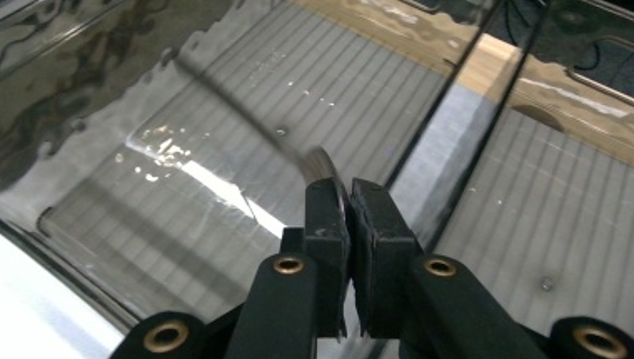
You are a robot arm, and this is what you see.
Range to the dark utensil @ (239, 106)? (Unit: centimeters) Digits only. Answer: 23.9
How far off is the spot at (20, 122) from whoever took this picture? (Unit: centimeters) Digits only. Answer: 18.4
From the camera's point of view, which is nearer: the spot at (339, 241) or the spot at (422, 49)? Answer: spot at (339, 241)
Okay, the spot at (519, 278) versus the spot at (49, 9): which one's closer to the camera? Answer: spot at (49, 9)
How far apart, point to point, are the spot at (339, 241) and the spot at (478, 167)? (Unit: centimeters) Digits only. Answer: 18.3
